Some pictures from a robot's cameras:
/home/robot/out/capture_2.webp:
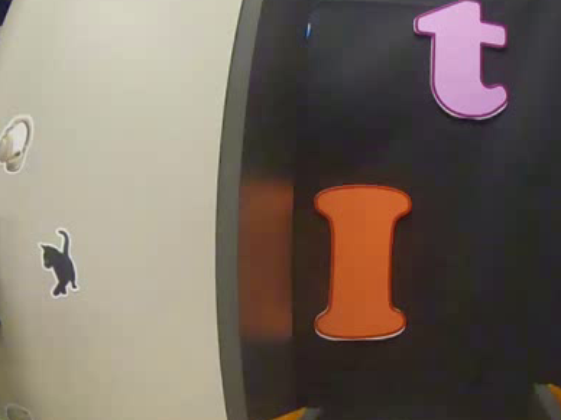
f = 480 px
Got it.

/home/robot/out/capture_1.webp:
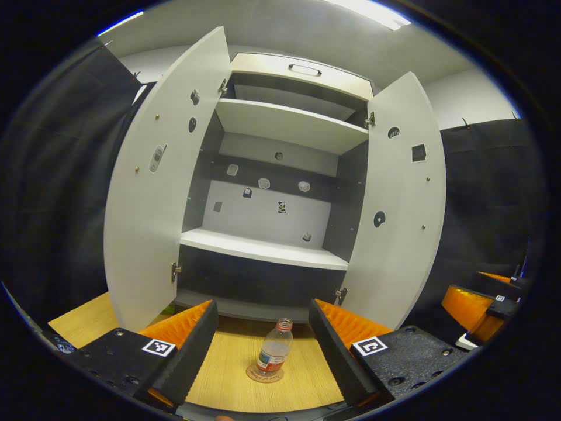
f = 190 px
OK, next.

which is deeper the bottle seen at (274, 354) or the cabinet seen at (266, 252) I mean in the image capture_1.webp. The cabinet
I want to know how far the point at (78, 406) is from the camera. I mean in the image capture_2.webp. 337 mm
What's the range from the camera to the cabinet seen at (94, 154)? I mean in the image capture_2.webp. 340 mm
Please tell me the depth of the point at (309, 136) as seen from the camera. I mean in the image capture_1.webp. 628 mm
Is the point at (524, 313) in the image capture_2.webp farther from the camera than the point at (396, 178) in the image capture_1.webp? Yes
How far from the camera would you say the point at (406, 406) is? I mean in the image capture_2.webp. 738 mm
